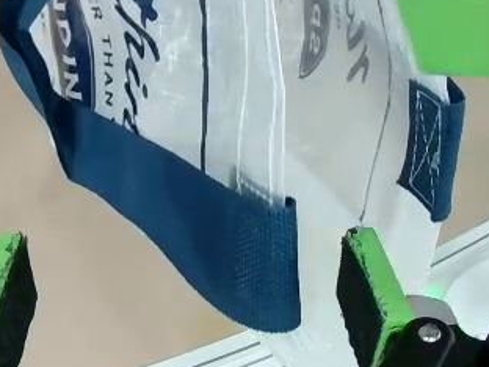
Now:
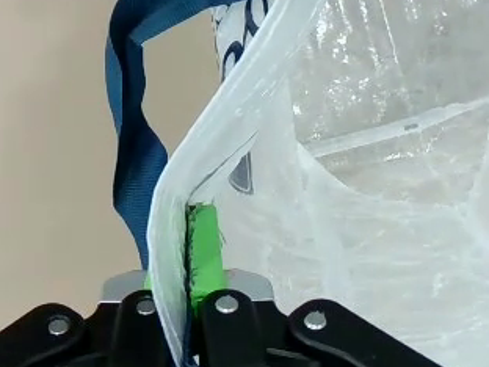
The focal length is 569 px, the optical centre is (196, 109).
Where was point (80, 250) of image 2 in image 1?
out of view
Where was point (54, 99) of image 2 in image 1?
out of view
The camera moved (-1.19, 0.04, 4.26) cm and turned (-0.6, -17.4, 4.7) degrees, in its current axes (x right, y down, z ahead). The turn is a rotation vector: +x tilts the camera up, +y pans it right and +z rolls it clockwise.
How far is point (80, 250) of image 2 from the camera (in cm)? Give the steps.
Same point in image 1: out of view, so can't triangulate
Estimated depth ≈ 40.0 cm
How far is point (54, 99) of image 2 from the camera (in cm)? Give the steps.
Same point in image 1: out of view, so can't triangulate
Estimated depth ≈ 37.4 cm
